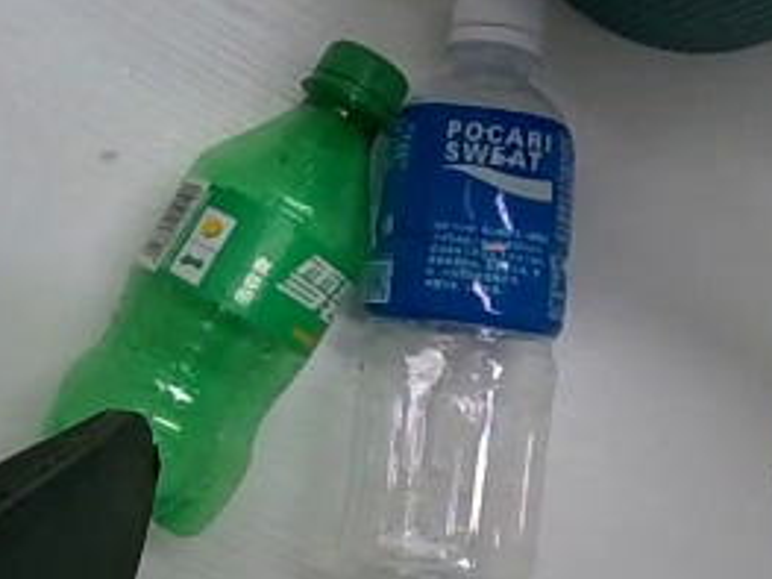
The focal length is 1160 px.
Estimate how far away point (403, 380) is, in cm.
39.4
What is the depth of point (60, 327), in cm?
37.7
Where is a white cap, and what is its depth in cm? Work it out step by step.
Pixel: (500, 13)
Edges: (453, 8), (540, 23)
Size in the image = √((540 - 453)² + (23 - 8)²) = 88 px
Real size ≈ 2.9 cm
Depth = focal length · real size / size in the image = 1160 · 2.9 / 88 = 38.2 cm
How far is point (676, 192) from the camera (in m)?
0.441
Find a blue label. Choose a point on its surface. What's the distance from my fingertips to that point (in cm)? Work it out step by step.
Where the fingertips would meet: pixel (464, 441), depth ≈ 14.9 cm
Blue label: pixel (474, 227), depth ≈ 35.5 cm
Forward = object depth - fingertip depth = 35.5 - 14.9 = 20.6 cm
Right of the fingertips ≈ -0.4 cm
Down from the fingertips ≈ -4.2 cm
Total distance = √(forward² + right² + down²) = √(20.6² + (-0.4)² + (-4.2)²) = 21.0 cm
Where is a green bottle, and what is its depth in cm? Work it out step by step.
Pixel: (245, 271)
Edges: (157, 223), (326, 324)
Size in the image = √((326 - 157)² + (324 - 223)²) = 197 px
Real size ≈ 5.8 cm
Depth = focal length · real size / size in the image = 1160 · 5.8 / 197 = 34.2 cm
